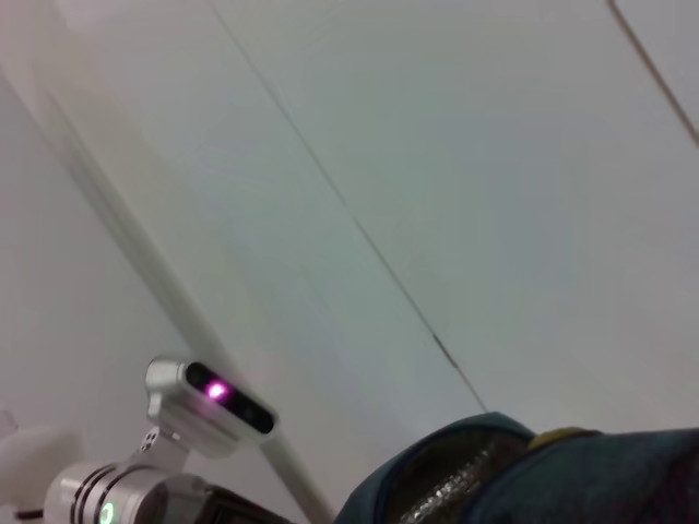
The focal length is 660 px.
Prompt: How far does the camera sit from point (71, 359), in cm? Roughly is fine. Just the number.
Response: 125

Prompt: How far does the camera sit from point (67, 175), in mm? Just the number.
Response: 1311

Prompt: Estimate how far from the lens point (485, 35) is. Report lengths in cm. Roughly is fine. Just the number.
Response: 47

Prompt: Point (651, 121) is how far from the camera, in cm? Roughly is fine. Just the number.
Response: 41

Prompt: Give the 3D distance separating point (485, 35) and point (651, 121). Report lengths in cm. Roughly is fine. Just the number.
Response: 13

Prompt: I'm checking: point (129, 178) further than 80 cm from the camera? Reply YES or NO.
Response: YES

